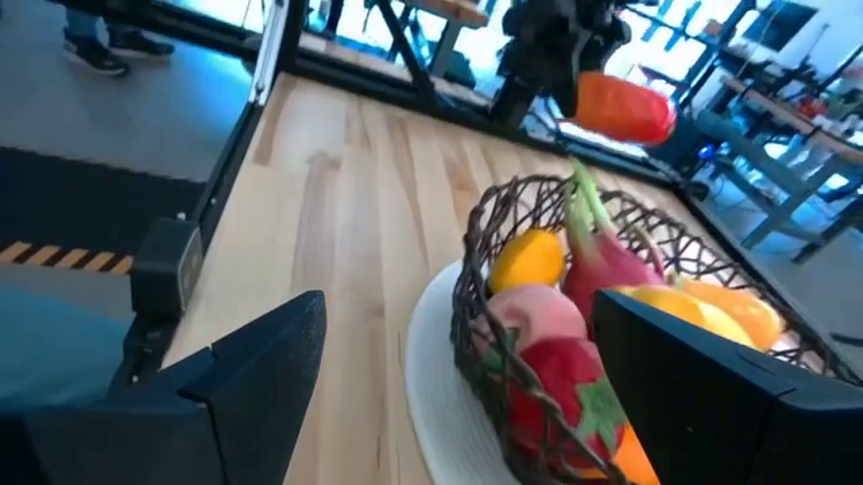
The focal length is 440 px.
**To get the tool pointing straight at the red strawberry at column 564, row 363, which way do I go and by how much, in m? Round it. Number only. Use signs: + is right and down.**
[+0.06, +0.09]

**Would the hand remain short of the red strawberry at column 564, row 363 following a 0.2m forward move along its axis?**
No.

